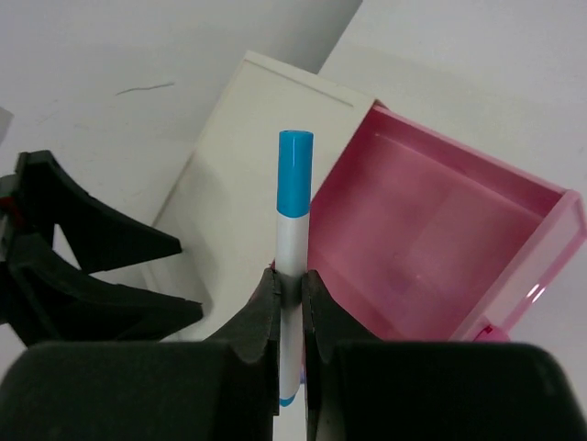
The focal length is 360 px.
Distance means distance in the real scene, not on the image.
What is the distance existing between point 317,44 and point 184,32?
207mm

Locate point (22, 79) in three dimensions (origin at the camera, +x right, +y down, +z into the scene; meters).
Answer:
(-0.326, -0.170, 0.419)

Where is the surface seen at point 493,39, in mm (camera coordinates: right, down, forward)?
(186, -178, 343)

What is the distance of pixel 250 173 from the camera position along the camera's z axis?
276 millimetres

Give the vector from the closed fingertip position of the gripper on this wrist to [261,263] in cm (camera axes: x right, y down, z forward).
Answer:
(-2.3, 0.4, 9.1)

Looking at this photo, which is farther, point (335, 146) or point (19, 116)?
point (19, 116)

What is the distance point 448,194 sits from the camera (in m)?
0.24

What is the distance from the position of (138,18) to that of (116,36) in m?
0.04

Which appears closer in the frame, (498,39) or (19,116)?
(498,39)

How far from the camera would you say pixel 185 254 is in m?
0.31

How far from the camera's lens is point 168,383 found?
3.2 centimetres

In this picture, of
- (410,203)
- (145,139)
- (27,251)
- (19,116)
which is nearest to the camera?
(27,251)

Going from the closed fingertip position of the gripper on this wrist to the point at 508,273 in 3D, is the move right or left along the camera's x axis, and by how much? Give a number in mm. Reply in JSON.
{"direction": "right", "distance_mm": 89}

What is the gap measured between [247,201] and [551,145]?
24.6 cm

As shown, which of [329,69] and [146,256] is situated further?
[329,69]

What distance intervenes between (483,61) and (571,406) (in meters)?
0.39

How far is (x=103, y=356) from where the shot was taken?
3.3 centimetres

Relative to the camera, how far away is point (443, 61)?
0.38 meters

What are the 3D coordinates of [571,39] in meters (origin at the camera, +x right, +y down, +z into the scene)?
(0.226, -0.154, 0.297)

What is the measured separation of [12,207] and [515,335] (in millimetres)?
342

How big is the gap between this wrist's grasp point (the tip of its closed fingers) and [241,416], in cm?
9.4

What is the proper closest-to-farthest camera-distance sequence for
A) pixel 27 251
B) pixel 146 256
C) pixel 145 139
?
pixel 27 251 < pixel 146 256 < pixel 145 139

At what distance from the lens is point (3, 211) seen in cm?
19.5

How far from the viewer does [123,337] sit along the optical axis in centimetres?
22.1

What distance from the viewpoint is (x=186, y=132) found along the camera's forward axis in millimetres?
544

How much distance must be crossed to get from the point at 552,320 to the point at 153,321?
27.5cm

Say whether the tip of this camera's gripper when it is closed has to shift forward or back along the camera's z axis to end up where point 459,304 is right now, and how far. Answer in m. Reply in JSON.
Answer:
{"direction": "forward", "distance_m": 0.073}
